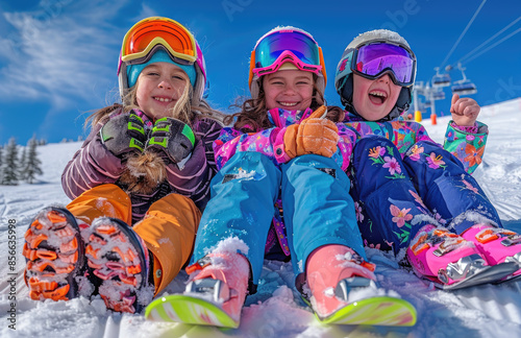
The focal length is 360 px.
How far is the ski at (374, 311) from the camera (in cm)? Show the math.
Opposite edges: (319, 317), (416, 321)
Physical span: about 25.0 cm
Apparent span = sqrt((416 - 319)^2 + (321 - 317)^2) = 97 px
Depth = focal length * physical span / apparent span = 360 * 25.0 / 97 = 92.8 cm
